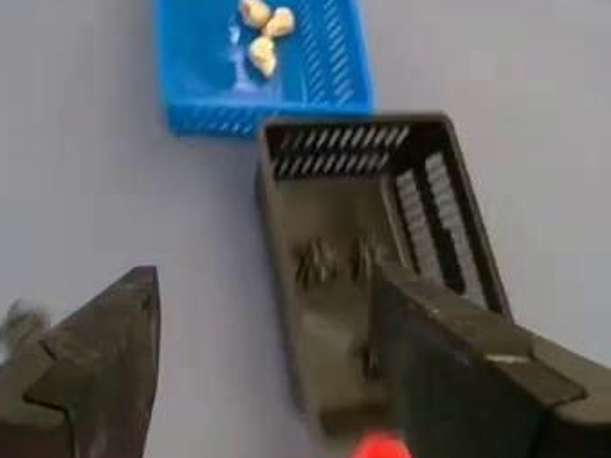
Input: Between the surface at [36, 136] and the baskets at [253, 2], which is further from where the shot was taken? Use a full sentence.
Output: Between the baskets at [253, 2] and the surface at [36, 136], the one lying at greater depth is the baskets at [253, 2].
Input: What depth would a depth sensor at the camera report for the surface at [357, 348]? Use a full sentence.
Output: From the look of it, the surface at [357, 348] is 333 mm from the camera.
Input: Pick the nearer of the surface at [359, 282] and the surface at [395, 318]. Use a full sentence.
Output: From the camera's viewpoint, the closer of the surface at [359, 282] and the surface at [395, 318] is the surface at [395, 318].
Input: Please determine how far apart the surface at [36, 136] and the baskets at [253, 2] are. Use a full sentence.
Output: In the real scene, the surface at [36, 136] and the baskets at [253, 2] are separated by 163 mm, point to point.
